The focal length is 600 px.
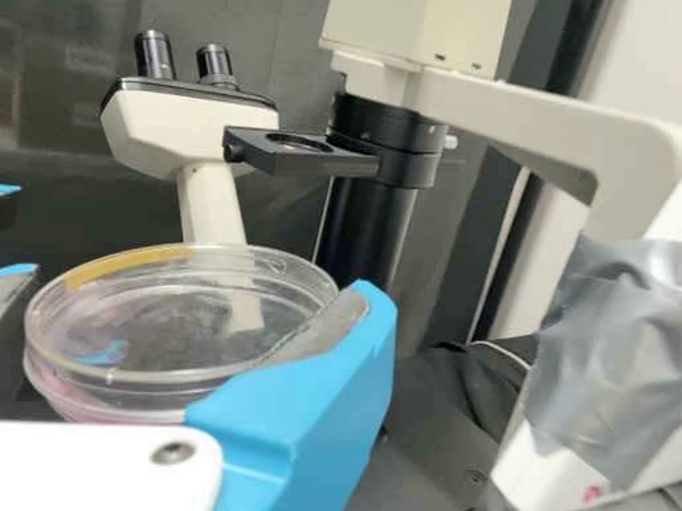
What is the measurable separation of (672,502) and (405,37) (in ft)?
0.632

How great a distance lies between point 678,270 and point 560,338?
3.9 centimetres

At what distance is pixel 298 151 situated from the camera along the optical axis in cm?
23.5

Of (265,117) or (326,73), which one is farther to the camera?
(326,73)

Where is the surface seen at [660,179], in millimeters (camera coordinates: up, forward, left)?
(22, 169, -92)

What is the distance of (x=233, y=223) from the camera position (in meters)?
0.433

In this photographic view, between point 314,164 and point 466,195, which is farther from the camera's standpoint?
point 466,195

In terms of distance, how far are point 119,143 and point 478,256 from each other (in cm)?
68.1

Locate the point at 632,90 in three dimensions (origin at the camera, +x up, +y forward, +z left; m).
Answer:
(0.217, 0.773, -0.383)

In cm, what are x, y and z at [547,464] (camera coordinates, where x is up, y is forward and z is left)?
(-5.9, 16.9, -5.8)

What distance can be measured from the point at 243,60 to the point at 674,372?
599 mm

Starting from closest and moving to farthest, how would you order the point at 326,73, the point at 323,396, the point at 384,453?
the point at 323,396 → the point at 384,453 → the point at 326,73

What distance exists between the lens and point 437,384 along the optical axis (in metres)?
0.739

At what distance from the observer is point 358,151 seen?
0.265 metres

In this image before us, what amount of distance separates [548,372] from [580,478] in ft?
0.099

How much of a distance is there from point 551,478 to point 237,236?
0.304 m

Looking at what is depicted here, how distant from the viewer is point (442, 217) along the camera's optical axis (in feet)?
2.966

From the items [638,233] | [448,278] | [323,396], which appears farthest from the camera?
[448,278]

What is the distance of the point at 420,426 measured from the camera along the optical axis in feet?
1.181

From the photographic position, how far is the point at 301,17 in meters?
0.687

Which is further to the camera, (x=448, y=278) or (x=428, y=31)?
(x=448, y=278)

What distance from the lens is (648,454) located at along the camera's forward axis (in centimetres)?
17.4

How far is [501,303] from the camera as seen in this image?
1.012 meters
